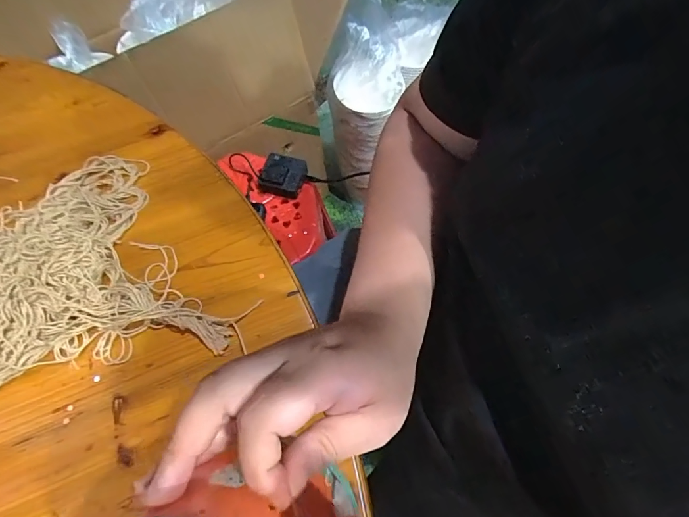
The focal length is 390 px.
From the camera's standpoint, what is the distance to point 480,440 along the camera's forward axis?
10.73 inches

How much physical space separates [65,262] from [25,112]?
248 millimetres

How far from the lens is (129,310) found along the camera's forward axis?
0.37 metres

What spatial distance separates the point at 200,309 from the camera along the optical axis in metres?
0.38

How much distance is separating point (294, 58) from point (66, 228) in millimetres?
923

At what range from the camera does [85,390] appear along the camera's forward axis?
357 mm

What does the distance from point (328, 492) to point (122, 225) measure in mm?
337

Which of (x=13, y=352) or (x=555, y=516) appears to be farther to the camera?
(x=13, y=352)

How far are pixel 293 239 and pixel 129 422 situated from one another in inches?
16.91

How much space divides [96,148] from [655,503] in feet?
1.87

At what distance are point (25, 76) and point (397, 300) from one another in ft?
1.86

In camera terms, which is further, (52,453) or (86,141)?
(86,141)

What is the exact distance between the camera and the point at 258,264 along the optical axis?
0.40 meters

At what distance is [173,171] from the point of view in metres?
0.45

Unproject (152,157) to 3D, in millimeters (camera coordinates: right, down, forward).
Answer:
(-222, -117, 453)

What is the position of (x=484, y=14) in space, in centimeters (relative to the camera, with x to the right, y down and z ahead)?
(9.4, -16.4, 26.3)

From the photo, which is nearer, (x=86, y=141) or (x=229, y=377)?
(x=229, y=377)

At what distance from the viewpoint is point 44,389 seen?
0.36 meters

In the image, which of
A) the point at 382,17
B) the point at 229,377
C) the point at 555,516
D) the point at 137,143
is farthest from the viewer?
the point at 382,17

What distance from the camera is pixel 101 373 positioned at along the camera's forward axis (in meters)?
0.36

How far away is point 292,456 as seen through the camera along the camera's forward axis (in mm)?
198

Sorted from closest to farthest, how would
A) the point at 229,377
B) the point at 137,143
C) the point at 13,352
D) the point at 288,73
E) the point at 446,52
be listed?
the point at 229,377, the point at 446,52, the point at 13,352, the point at 137,143, the point at 288,73

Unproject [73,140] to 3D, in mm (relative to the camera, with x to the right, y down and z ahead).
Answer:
(-323, -141, 466)
